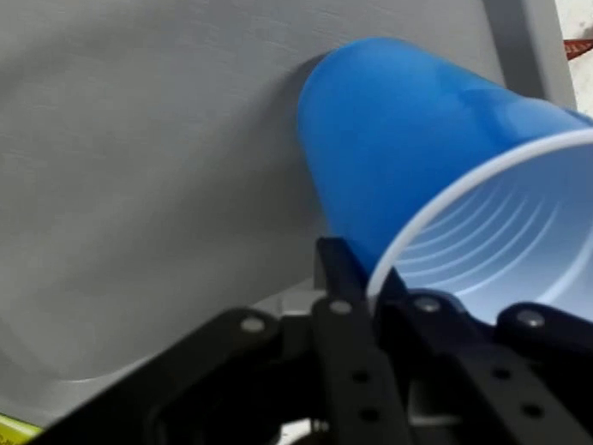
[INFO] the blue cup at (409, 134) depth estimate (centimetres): 16.3
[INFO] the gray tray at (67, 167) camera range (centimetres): 25.5
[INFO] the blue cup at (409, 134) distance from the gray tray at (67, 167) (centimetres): 15.5
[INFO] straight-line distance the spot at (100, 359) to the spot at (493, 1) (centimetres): 24.5
